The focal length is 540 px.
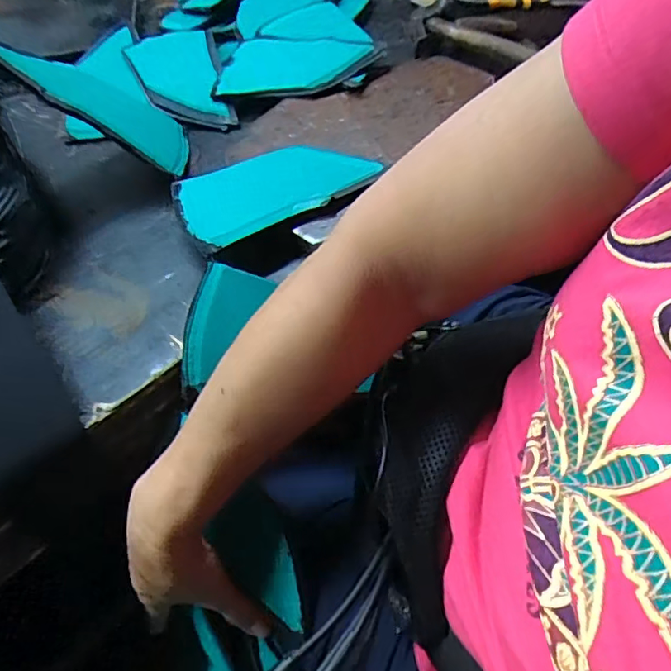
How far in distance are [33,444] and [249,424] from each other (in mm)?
150

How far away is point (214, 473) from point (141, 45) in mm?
523

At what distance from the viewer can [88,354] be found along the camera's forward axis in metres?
0.39

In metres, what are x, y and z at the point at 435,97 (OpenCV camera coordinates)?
(0.095, -0.224, 0.505)

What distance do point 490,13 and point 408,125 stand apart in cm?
21.6

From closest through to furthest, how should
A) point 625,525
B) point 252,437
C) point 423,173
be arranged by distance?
point 625,525 → point 423,173 → point 252,437

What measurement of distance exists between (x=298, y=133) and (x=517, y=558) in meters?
0.40

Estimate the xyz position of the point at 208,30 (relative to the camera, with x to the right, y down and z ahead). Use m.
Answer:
(-0.148, -0.355, 0.625)

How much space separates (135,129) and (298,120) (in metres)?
0.15

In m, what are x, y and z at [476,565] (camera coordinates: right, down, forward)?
(0.073, 0.120, 0.279)

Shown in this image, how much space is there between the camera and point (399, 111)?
499 millimetres

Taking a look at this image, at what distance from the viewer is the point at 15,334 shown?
14.12 inches

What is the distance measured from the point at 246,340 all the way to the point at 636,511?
0.21 metres

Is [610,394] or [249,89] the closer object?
[610,394]

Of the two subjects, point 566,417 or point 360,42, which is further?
point 360,42

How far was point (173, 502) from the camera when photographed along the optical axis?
1.042ft

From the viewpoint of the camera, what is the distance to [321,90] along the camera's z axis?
51.8 centimetres

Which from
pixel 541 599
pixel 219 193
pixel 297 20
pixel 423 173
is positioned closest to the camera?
pixel 541 599

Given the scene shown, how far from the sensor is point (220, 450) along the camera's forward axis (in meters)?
0.31

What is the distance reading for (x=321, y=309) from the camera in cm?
28.3

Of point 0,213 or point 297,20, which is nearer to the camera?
point 0,213

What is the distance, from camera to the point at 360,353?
303mm

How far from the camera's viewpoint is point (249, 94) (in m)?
0.53
